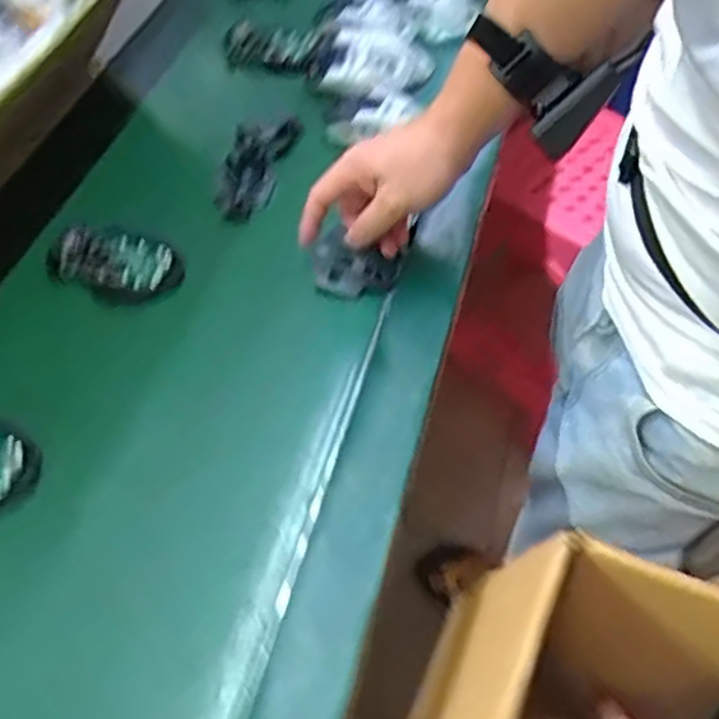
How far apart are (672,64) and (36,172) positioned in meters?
0.628

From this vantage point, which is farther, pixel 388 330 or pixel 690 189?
pixel 388 330

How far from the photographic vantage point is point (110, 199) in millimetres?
778

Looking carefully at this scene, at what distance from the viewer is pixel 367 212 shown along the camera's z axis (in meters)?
0.569

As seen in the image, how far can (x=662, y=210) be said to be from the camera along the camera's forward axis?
40.6 centimetres

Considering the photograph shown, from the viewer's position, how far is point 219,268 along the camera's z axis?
640mm

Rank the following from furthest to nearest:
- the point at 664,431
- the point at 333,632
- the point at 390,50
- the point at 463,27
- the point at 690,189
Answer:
the point at 463,27, the point at 390,50, the point at 664,431, the point at 333,632, the point at 690,189

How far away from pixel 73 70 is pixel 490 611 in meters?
0.671

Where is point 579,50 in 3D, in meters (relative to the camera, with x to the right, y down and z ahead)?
(0.150, -0.211, 0.499)

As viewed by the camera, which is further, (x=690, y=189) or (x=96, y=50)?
(x=96, y=50)

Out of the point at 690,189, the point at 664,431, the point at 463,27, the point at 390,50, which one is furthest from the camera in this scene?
the point at 463,27

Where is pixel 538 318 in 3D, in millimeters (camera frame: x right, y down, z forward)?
(324, -75, 1325)

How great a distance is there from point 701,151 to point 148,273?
427 mm

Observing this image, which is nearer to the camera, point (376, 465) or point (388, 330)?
point (376, 465)

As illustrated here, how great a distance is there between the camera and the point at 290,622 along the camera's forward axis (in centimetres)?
43.9

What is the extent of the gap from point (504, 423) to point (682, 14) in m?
1.011

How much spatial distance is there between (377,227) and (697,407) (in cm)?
26.3

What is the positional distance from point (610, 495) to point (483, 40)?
33.5 cm

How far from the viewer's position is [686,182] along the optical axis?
0.382m

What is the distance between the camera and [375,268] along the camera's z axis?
1.953ft

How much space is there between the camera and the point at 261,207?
0.673 meters

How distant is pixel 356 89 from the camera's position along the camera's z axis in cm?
72.3

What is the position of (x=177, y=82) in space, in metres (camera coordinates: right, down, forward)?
(-0.205, -0.313, 0.829)
